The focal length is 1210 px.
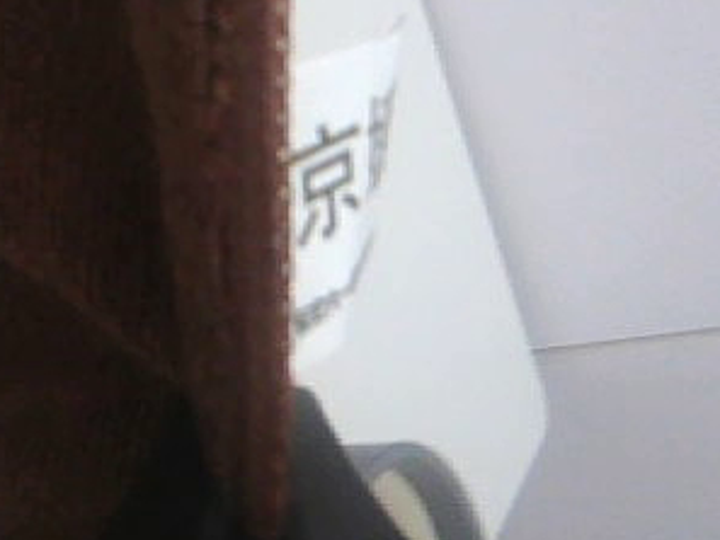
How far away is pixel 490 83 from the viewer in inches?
38.31

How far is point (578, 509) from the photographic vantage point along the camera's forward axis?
127.9cm

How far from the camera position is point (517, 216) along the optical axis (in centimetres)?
105.8

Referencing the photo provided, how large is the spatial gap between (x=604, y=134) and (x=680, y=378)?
27.2cm

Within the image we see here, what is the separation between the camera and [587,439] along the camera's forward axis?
1.215 m

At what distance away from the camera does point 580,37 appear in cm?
92.2

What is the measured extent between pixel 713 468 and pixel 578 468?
0.126 m

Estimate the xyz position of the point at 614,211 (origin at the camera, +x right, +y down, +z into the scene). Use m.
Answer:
(0.207, -0.049, 1.023)

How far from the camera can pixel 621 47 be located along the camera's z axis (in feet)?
3.011

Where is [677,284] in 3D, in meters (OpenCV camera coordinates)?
(0.263, 0.010, 1.054)

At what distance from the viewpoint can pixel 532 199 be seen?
1039 mm

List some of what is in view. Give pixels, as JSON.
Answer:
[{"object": "white label", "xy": [340, 192]}]

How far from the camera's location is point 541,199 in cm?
103.7
